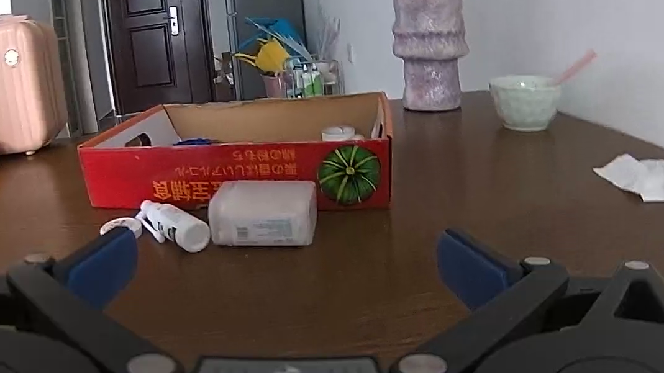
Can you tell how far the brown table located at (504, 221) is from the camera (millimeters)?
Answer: 373
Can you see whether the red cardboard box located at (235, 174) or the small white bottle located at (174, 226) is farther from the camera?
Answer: red cardboard box
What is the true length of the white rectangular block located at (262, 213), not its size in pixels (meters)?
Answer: 0.090
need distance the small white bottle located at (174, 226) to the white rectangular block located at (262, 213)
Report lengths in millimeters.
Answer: 78
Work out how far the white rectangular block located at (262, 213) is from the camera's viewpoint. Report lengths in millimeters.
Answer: 368
